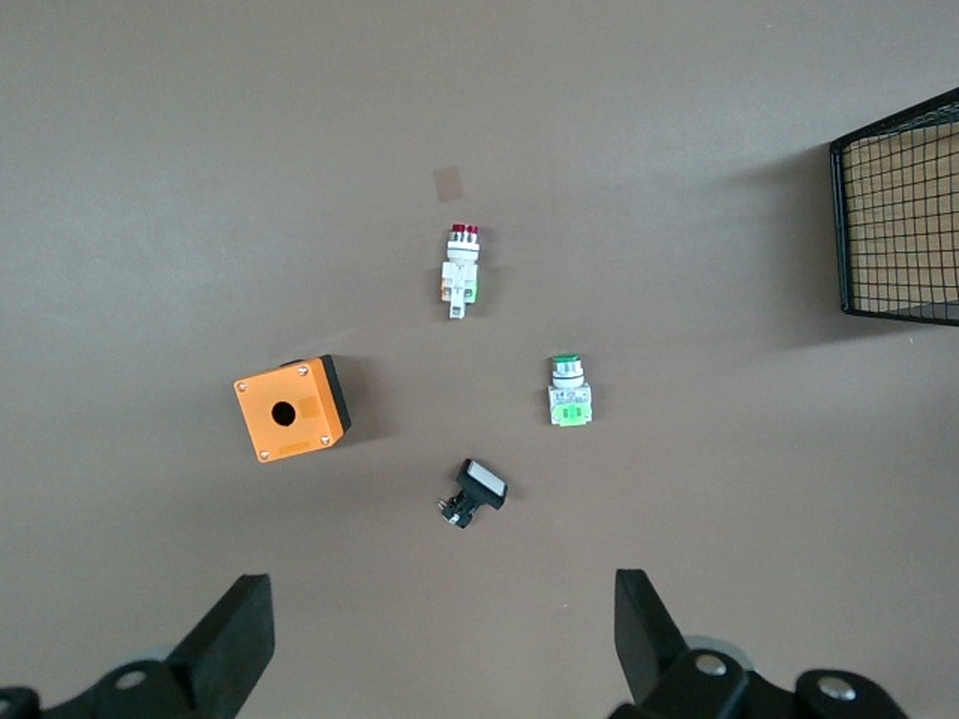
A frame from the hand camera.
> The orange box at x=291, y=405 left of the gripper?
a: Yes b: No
a
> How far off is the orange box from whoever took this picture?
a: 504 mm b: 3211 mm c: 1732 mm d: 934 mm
a
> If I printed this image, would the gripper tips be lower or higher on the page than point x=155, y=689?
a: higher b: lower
a
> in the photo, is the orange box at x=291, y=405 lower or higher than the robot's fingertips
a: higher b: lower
a
